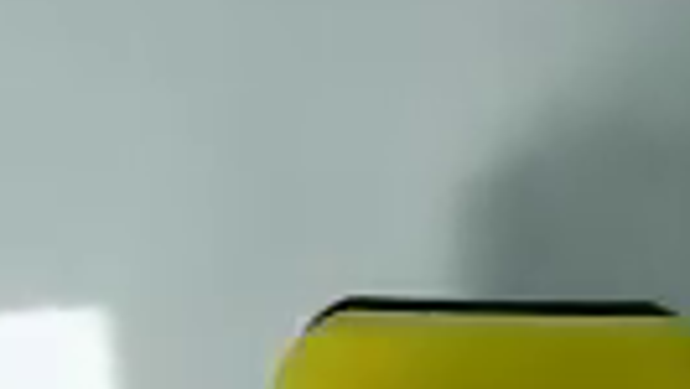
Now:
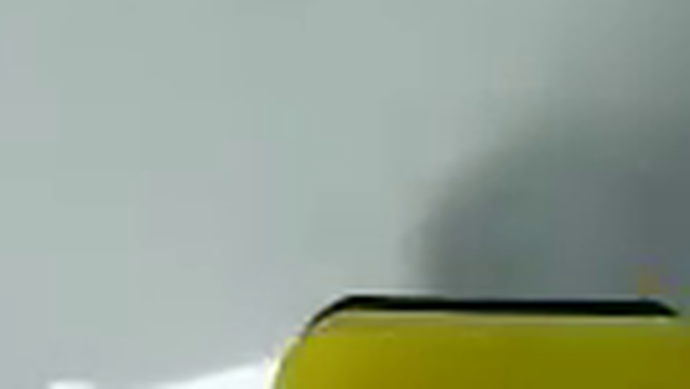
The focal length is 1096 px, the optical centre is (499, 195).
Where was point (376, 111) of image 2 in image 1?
out of view
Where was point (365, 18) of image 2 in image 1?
out of view
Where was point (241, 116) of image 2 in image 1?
out of view
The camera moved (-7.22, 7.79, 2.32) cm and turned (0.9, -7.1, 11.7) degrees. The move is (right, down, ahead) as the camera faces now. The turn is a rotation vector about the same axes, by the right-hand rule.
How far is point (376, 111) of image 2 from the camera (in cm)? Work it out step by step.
Match in image 1: out of view, so can't triangulate
Estimated depth ≈ 15.9 cm
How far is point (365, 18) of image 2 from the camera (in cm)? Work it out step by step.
Match in image 1: out of view, so can't triangulate
Estimated depth ≈ 15.8 cm
